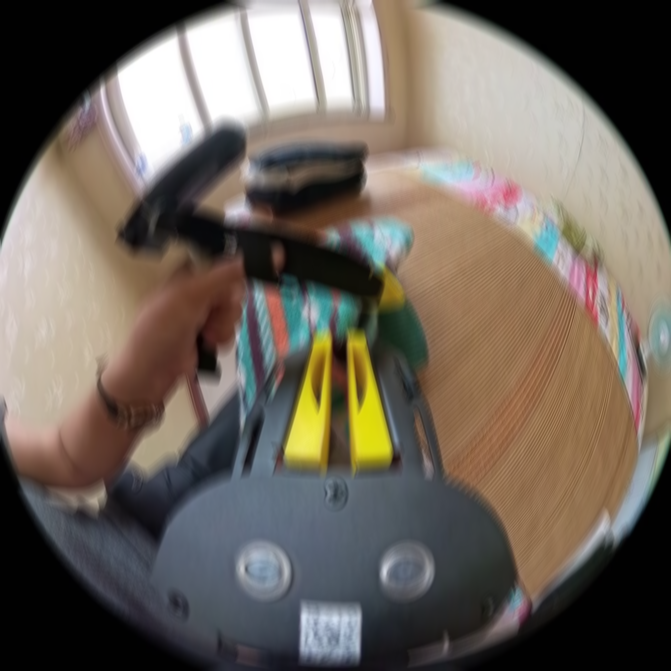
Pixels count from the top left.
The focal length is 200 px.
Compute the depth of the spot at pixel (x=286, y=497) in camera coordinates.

~4.3 cm

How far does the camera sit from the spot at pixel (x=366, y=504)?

~4.1 cm

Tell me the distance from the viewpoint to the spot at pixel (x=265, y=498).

~4.2 cm

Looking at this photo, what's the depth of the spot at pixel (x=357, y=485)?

~4.5 cm

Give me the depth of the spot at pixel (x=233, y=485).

~4.4 cm

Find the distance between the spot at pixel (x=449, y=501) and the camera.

~3.9 cm

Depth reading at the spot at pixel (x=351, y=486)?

~4.5 cm

